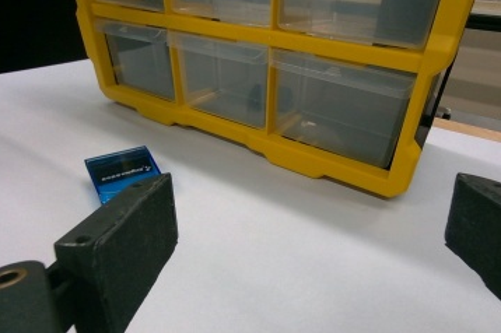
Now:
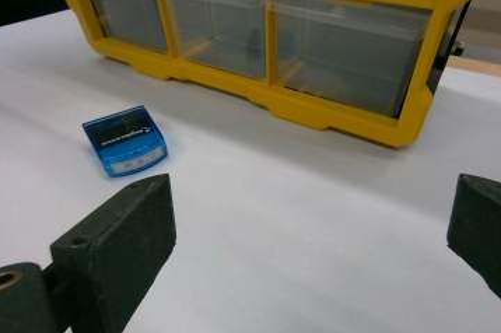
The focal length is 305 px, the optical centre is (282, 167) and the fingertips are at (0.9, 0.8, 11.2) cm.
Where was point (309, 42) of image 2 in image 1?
[307, 98]
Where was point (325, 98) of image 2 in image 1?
[320, 148]
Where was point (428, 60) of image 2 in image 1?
[415, 118]
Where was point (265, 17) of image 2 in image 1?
[267, 73]
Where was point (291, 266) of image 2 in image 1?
[282, 310]
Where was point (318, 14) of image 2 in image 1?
[316, 73]
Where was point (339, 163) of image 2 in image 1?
[332, 210]
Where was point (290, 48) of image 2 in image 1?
[288, 102]
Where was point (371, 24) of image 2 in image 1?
[363, 83]
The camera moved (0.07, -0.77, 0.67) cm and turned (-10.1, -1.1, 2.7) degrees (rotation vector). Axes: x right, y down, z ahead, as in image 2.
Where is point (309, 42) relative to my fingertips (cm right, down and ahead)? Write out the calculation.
Match in image 1: (307, 98)
Lens distortion: small
With the camera's turn undone = (307, 98) rotated by (10.1, 1.1, -2.7) degrees = (310, 37)
Shift in y = 37 - 42 = -5 px, too small to triangulate
Depth ≈ 24.4 cm
Right of the camera = (x - centre x) * depth / focal length = (309 - 282) * 24.4 / 305 = 2.2 cm
Down from the camera = (y - centre y) * depth / focal length = (42 - 167) * 24.4 / 305 = -10.0 cm
From the fingertips = (right, down, depth) - fingertips = (2.2, -10.0, 24.4) - (0.9, 0.8, 11.2) = (1.3, -10.8, 13.2) cm
Between the fingers? no
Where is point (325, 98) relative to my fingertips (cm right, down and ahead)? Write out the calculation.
Match in image 1: (320, 148)
Lens distortion: small
With the camera's turn undone = (320, 148) rotated by (10.1, 1.1, -2.7) degrees = (325, 91)
Shift in y = 91 - 98 = -7 px, too small to triangulate
Depth ≈ 26.8 cm
Right of the camera = (x - centre x) * depth / focal length = (325 - 282) * 26.8 / 305 = 3.8 cm
Down from the camera = (y - centre y) * depth / focal length = (98 - 167) * 26.8 / 305 = -6.1 cm
From the fingertips = (right, down, depth) - fingertips = (3.8, -6.1, 26.8) - (0.9, 0.8, 11.2) = (2.9, -6.9, 15.6) cm
Between the fingers? no
